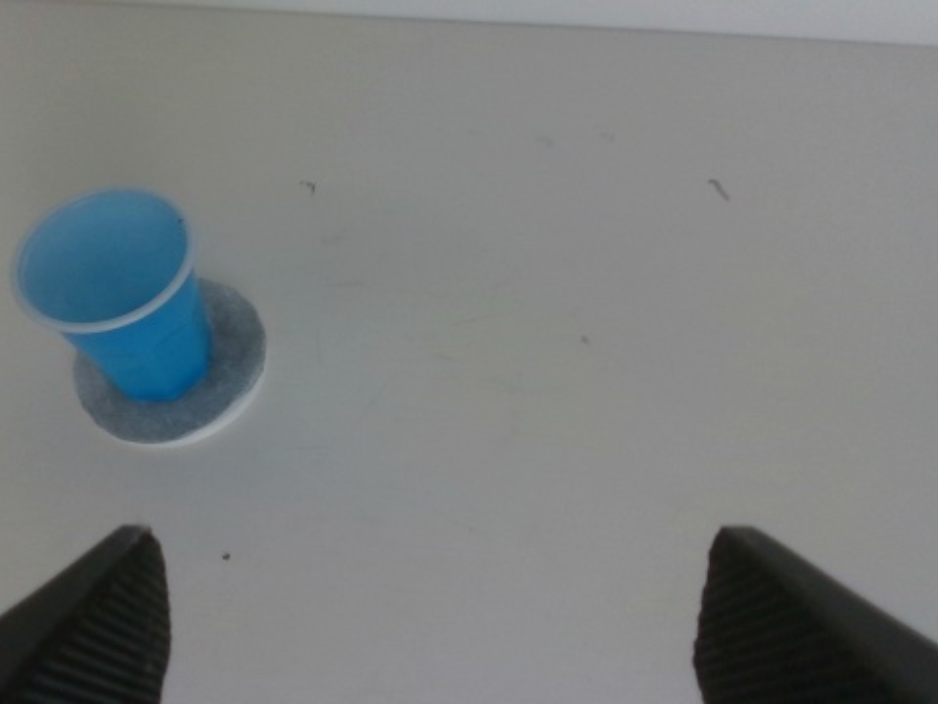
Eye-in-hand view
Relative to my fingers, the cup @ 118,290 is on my left.
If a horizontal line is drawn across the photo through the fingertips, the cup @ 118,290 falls above it.
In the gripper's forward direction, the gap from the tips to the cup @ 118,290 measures 10 in.
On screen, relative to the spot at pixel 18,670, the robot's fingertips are higher.
